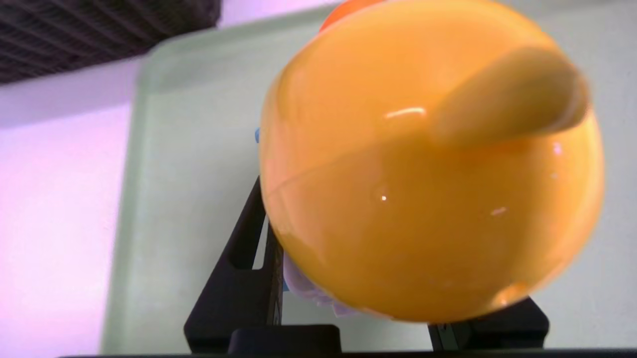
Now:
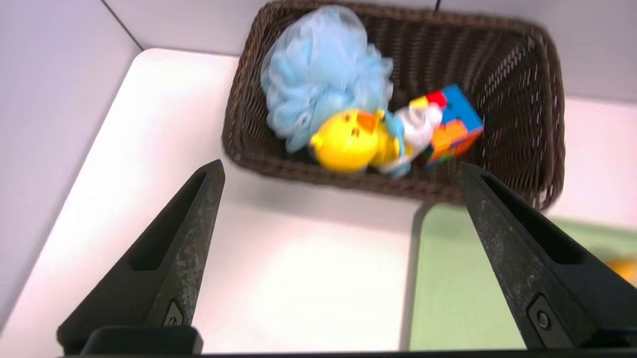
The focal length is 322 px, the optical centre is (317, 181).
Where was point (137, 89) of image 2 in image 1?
out of view
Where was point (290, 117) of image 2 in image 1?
out of view
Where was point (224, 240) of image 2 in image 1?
out of view
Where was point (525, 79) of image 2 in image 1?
out of view
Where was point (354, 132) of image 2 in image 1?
out of view
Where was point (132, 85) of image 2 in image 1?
out of view
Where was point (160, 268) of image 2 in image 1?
on the gripper
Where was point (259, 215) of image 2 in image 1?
out of view
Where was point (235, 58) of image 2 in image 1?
out of view
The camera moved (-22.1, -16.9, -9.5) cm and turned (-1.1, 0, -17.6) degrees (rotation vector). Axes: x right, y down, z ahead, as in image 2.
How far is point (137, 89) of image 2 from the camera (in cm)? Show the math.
In image 1: out of view, so can't triangulate
Depth ~ 45.2 cm
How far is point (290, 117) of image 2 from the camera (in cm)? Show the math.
In image 1: out of view, so can't triangulate
Depth ~ 30.0 cm
